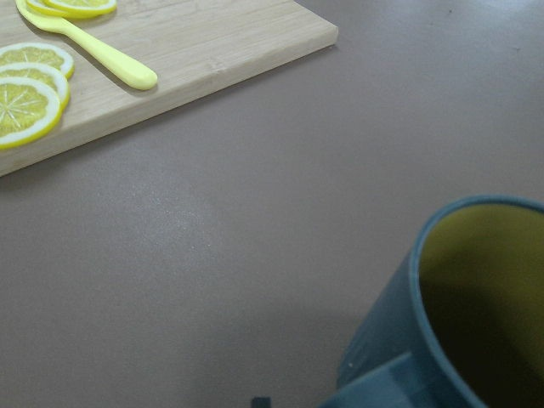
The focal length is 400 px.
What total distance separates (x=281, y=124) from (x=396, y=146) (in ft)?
0.290

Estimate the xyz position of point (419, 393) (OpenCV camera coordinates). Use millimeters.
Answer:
(37, 47, 99)

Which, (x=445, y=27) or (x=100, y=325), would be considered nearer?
(x=100, y=325)

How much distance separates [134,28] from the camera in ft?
1.065

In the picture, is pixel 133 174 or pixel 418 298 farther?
pixel 133 174

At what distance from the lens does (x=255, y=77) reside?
331 millimetres

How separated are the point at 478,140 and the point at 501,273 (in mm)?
199

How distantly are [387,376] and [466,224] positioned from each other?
0.211 feet

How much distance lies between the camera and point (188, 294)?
20.0 cm

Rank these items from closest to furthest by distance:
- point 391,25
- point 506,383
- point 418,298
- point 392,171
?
1. point 418,298
2. point 506,383
3. point 392,171
4. point 391,25

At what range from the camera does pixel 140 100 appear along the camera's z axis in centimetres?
26.7

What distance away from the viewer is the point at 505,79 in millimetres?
390

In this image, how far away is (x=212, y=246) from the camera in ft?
0.723

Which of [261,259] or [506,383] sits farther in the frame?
[261,259]

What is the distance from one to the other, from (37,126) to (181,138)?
85 mm

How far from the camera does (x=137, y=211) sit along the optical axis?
22.9cm

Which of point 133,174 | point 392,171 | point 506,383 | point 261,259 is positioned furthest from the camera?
point 392,171

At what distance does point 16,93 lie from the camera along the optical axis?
240mm

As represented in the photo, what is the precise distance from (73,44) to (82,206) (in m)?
0.148

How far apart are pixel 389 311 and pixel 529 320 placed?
0.073 meters

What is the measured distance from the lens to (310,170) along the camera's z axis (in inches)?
10.61

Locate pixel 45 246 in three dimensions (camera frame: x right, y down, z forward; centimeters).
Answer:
(-11.9, 2.1, 20.6)

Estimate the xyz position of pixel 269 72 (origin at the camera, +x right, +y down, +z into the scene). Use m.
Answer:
(-0.003, -0.115, 0.340)
